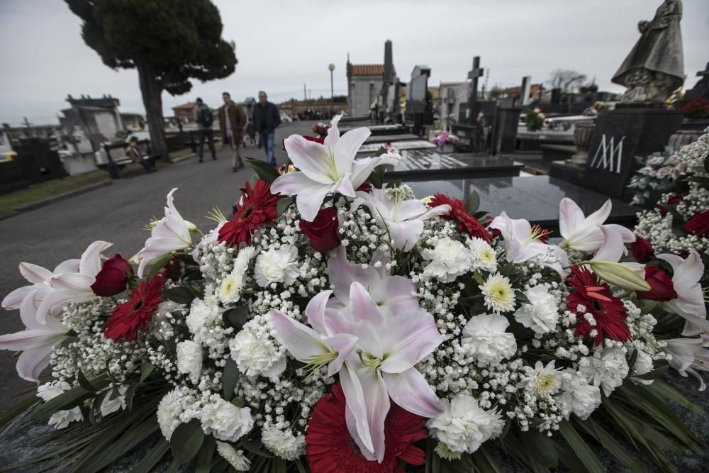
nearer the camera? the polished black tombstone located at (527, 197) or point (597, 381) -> Point (597, 381).
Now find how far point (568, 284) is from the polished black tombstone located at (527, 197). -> Approximately 101.0 cm.
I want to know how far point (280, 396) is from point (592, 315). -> Approximately 51.2 cm.
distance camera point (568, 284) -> Approximately 71.0 cm.
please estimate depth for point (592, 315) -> Approximately 64.0 cm.
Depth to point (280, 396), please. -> Approximately 63.5 cm.
